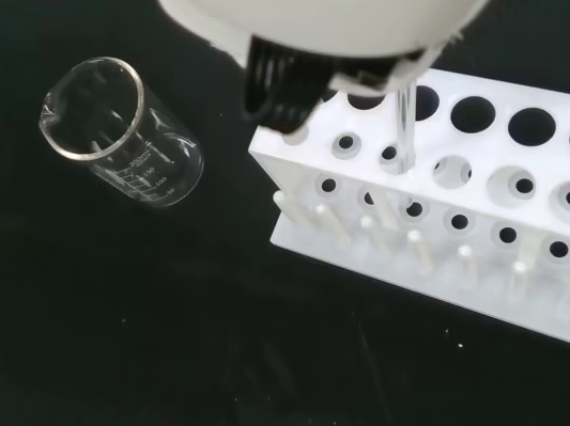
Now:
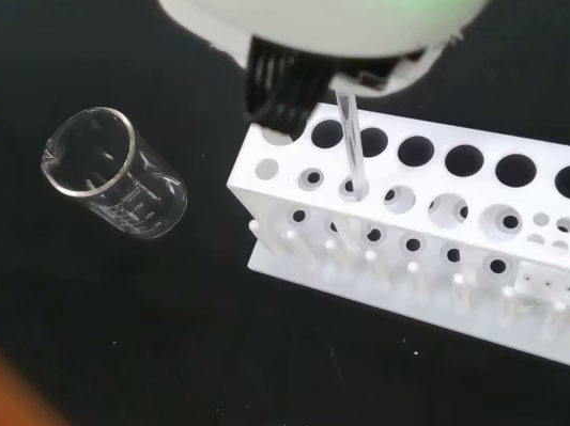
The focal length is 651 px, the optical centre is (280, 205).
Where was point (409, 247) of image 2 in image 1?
[454, 224]
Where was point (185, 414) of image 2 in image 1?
[199, 403]
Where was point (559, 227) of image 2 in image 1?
out of view
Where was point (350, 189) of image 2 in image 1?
[389, 156]
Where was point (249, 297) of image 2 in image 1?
[271, 275]
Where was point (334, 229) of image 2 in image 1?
[369, 201]
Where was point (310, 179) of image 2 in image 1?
[342, 144]
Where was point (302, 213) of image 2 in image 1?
[332, 182]
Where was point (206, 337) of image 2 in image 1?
[223, 319]
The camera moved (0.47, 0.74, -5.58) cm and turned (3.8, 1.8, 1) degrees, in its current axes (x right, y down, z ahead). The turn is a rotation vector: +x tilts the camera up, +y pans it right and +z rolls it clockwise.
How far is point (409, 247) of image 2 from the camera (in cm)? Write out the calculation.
Same point in image 1: (454, 224)
Lens distortion: small
Corrected for the turn = (454, 224) rotated by (-3.8, -1.8, -1) degrees = (434, 264)
Parallax in x = 434 − 409 = 25 px
Pixels from centre = 434 − 280 = 154 px
Depth = (focal length × move right − pixels from centre × move ahead) / parallax = (651 × 0.47 − 154 × (-5.58)) / 25 = (305.97 − (-859.32)) / 25 = 1165.29 / 25 = 46.6 cm
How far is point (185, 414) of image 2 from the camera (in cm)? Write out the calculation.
Same point in image 1: (199, 403)
Lens distortion: small
Corrected for the turn = (199, 403) rotated by (-3.8, -1.8, -1) degrees = (180, 454)
Parallax in y = 454 − 414 = 40 px
Pixels from centre = 454 − 205 = 249 px
Depth = (focal length × move down − pixels from centre × move ahead) / parallax = (651 × 0.74 − 249 × (-5.58)) / 40 = (481.74 − (-1389.42)) / 40 = 1871.16 / 40 = 46.8 cm
